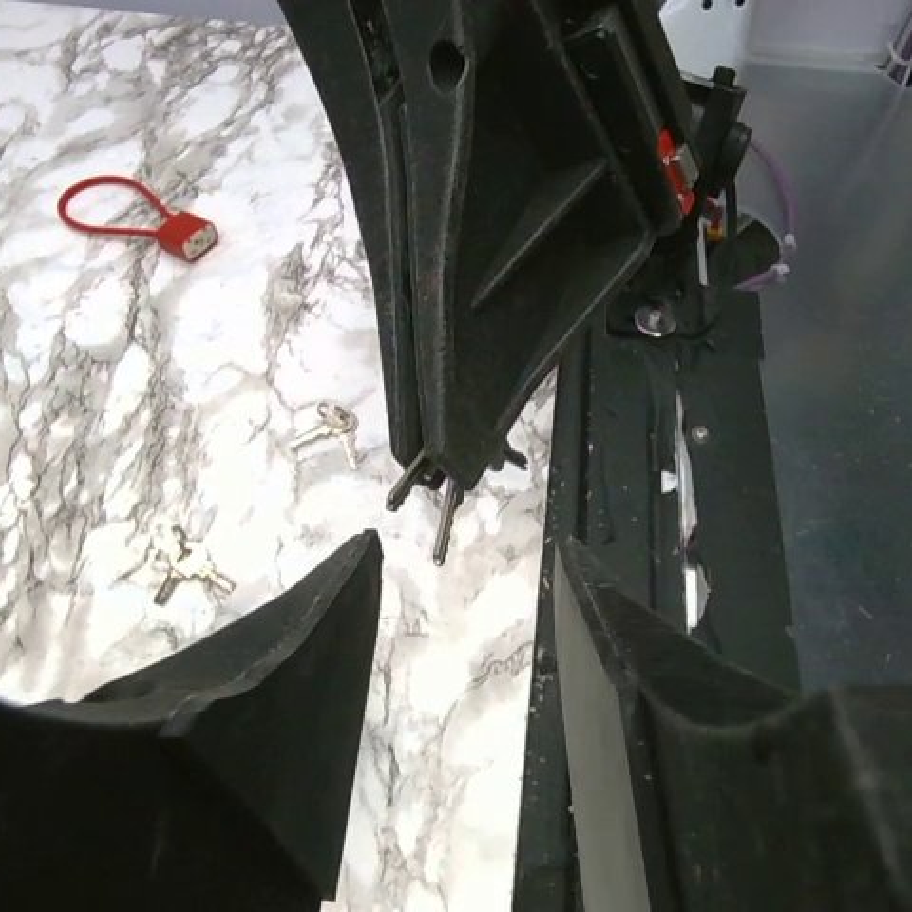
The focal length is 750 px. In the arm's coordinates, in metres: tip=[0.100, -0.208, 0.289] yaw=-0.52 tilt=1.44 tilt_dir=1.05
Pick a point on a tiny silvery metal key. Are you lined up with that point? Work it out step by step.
Tiny silvery metal key: at (187, 561)
Spot straight below the gripper: (477, 790)
Gap right in the image: about -0.175 m
Gap up in the image: about 0.125 m
Image right, in the arm's axes = (cos(yaw), sin(yaw)) = (cos(-0.52), sin(-0.52)) = (0.868, -0.497)
Image up, in the arm's axes = (-sin(yaw), cos(yaw)) = (0.497, 0.868)
Move = gap right * image right + gap up * image up = -0.175 * (0.868, -0.497) + 0.125 * (0.497, 0.868) = (-0.090, 0.195) m
Goal = tip + move = (0.100, -0.208) + (-0.090, 0.195) = (0.010, -0.013) m
Distance to move = sqrt((-0.090)^2 + 0.195^2) = 0.215 m
Lined up (within 0.02 m)? 0.215 >= 0.02, so no
